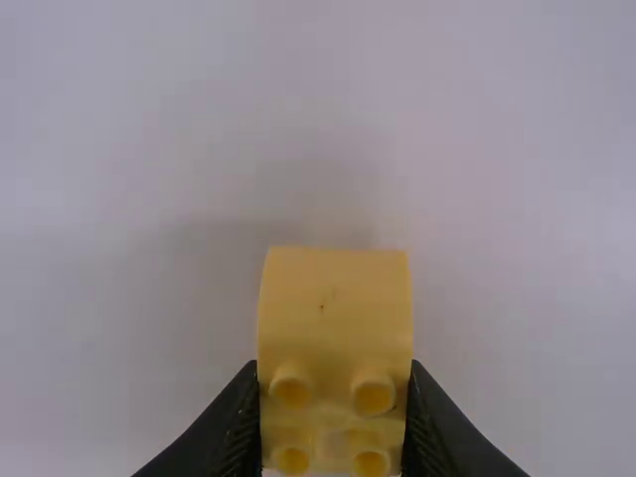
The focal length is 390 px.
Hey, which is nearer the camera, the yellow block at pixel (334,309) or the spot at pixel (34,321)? That would be the yellow block at pixel (334,309).
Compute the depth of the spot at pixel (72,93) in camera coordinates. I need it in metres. That's 0.108 metres.
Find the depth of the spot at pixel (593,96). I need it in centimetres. Somewhere near 11.0 centimetres.
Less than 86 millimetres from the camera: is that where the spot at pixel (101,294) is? no
